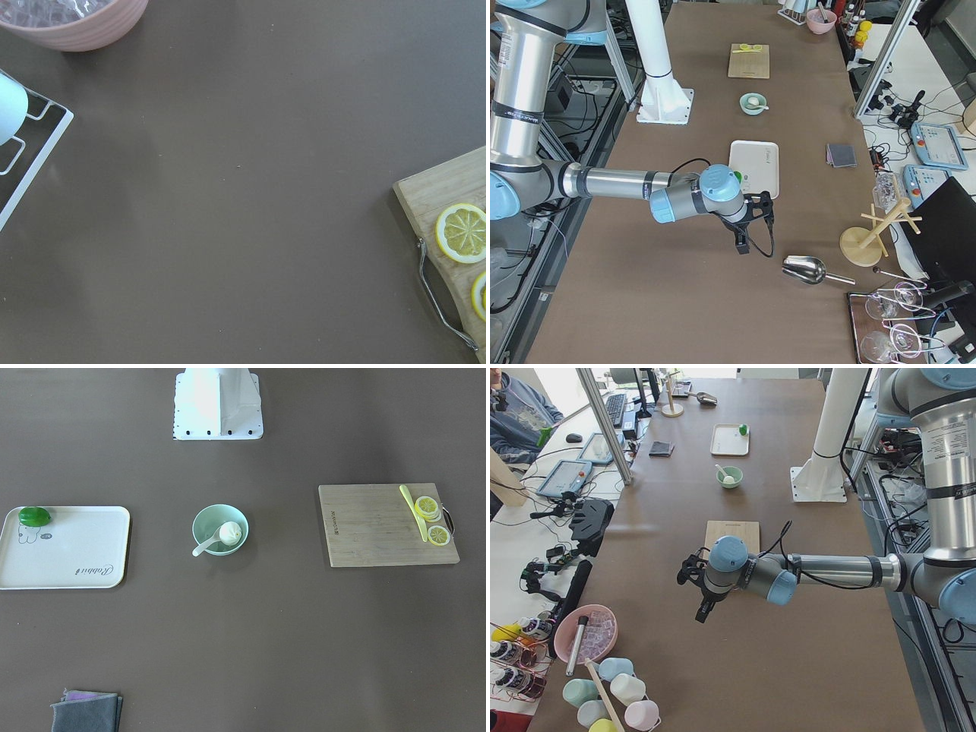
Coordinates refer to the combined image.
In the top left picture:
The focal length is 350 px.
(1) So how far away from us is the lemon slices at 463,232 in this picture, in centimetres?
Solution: 35 cm
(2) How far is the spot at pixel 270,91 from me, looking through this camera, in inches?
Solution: 16 in
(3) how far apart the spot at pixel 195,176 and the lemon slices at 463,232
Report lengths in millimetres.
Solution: 282 mm
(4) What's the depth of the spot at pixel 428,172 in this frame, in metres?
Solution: 0.37 m
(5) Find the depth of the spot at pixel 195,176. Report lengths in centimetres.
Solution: 40 cm
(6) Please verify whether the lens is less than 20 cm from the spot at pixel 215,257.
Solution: No
